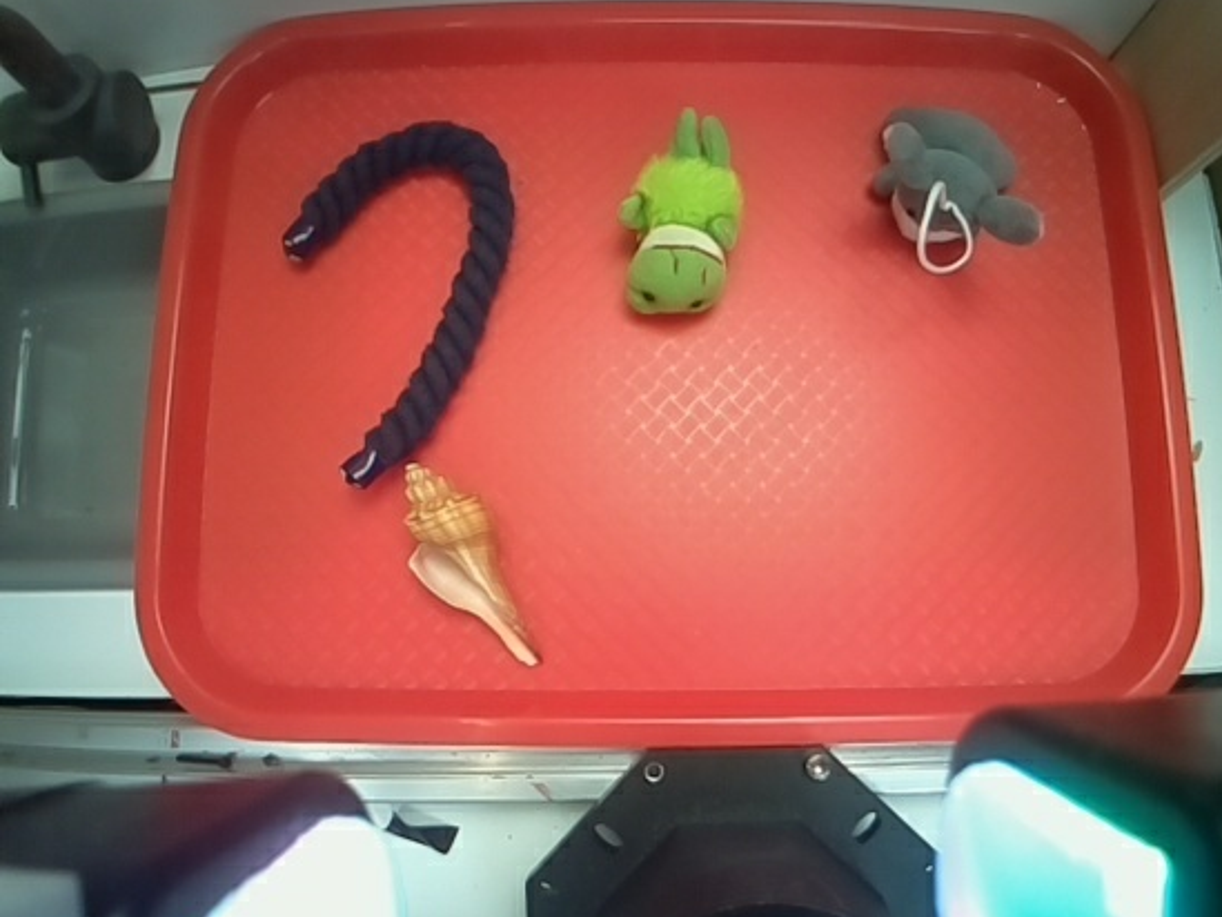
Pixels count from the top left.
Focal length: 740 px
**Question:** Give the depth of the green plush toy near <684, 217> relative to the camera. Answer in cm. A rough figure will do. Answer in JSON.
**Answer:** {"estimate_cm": 26}

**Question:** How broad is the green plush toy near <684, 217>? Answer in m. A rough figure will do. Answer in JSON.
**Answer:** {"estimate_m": 0.05}

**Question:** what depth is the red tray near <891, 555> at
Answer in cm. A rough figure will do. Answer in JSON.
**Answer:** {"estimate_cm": 28}

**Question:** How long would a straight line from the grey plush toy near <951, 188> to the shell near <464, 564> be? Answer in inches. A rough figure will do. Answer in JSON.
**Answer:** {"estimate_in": 9}

